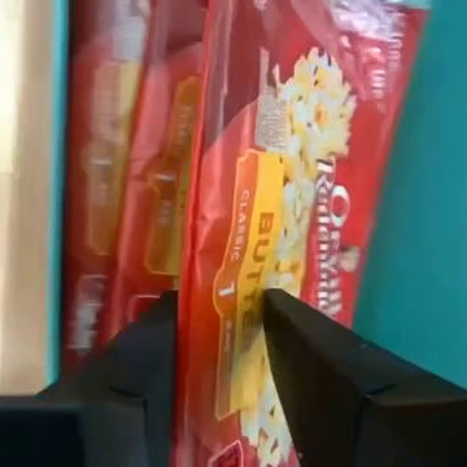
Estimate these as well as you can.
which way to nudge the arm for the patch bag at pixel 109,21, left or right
The patch bag at pixel 109,21 lies to the gripper's left.

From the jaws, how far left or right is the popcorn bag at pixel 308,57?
To line the gripper up with the popcorn bag at pixel 308,57, it needs to move 2.4 centimetres to the right.

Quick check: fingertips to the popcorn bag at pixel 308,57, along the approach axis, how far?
The approach depth from the fingertips to the popcorn bag at pixel 308,57 is about 2.8 centimetres.

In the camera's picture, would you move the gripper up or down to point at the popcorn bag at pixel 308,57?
In the wrist camera image, pointing straight at the popcorn bag at pixel 308,57 requires the gripper to move up.

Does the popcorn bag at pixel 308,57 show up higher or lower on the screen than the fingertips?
In the photo, the popcorn bag at pixel 308,57 appears higher than the fingertips.

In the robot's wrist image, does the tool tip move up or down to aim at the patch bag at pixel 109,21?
Per the wrist feed, pointing the jaws at the patch bag at pixel 109,21 needs a move up.

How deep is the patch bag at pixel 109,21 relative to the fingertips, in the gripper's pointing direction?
In the gripper's forward direction, the gap from the tips to the patch bag at pixel 109,21 measures 4.7 centimetres.

